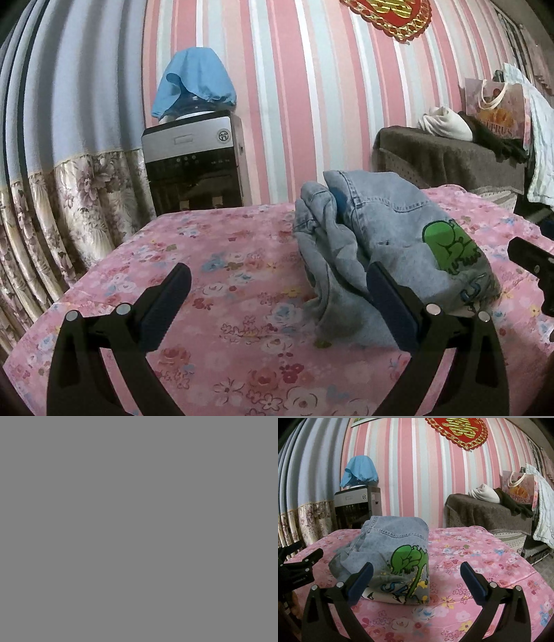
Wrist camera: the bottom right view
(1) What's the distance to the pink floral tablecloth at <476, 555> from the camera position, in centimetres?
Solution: 29.1 centimetres
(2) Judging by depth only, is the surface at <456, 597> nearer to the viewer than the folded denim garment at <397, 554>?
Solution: yes
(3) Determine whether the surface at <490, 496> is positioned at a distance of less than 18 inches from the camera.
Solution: no
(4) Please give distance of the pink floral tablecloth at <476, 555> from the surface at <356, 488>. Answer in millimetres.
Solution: 838 millimetres
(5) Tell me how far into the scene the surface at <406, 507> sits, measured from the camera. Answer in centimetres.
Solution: 102.2 centimetres
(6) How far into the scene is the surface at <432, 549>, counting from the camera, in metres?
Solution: 0.372 metres
